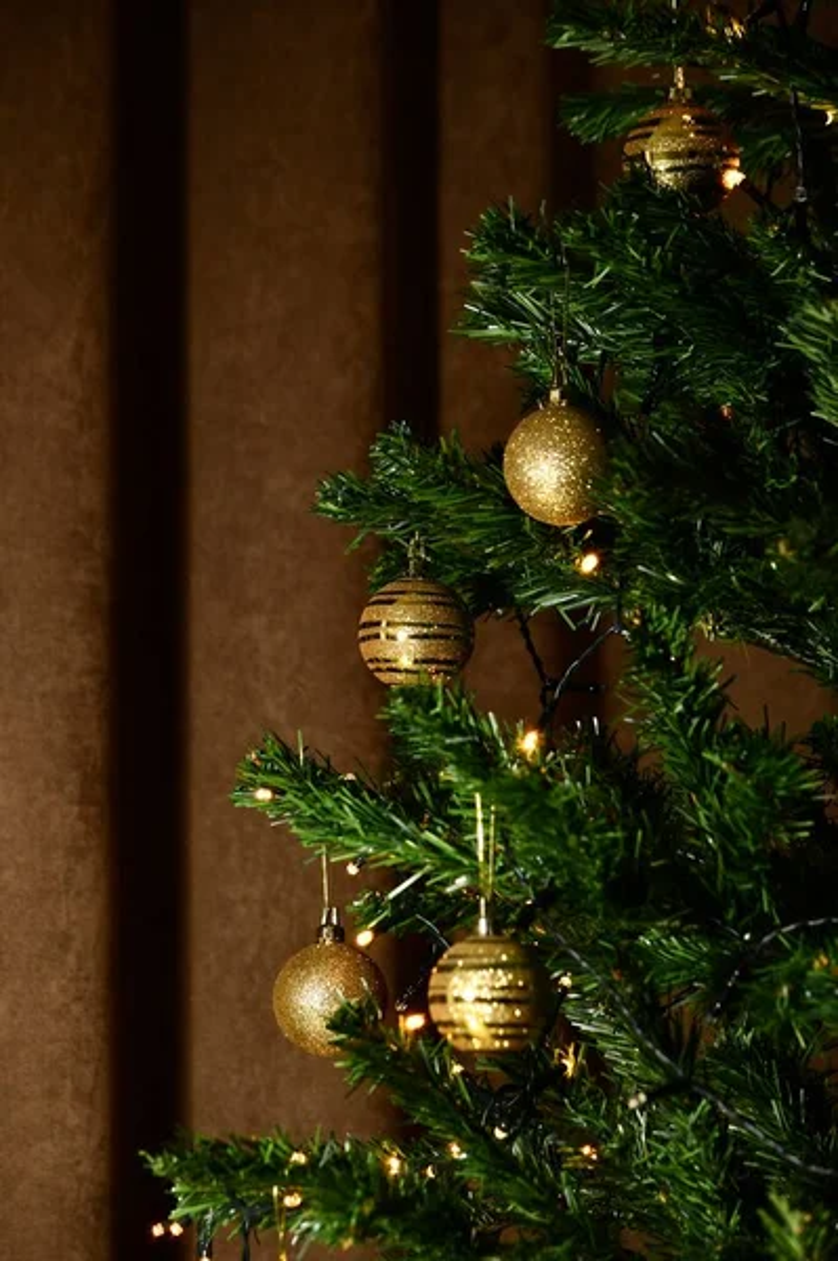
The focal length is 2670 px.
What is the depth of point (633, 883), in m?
1.247
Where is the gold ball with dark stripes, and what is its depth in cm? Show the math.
Location: (490, 995)
Edge pixels: (429, 986), (549, 1005)
Size in pixels = sqrt((549 - 429)**2 + (1005 - 986)**2) = 121 px
Physical size ~ 5.7 cm
Depth = focal length * physical size / size in pixels = 2670 * 5.7 / 121 = 125.8 cm
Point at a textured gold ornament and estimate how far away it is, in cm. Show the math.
Location: (324, 986)
Edge pixels: (295, 1043), (337, 913)
Size in pixels = sqrt((337 - 295)**2 + (1043 - 913)**2) = 137 px
Physical size ~ 7.6 cm
Depth = focal length * physical size / size in pixels = 2670 * 7.6 / 137 = 148.1 cm
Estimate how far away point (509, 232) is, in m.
1.413
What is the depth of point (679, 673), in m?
1.275
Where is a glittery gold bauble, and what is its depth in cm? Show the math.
Location: (555, 463)
Edge pixels: (551, 524), (559, 394)
Size in pixels = sqrt((559 - 551)**2 + (524 - 394)**2) = 130 px
Physical size ~ 6.7 cm
Depth = focal length * physical size / size in pixels = 2670 * 6.7 / 130 = 137.6 cm
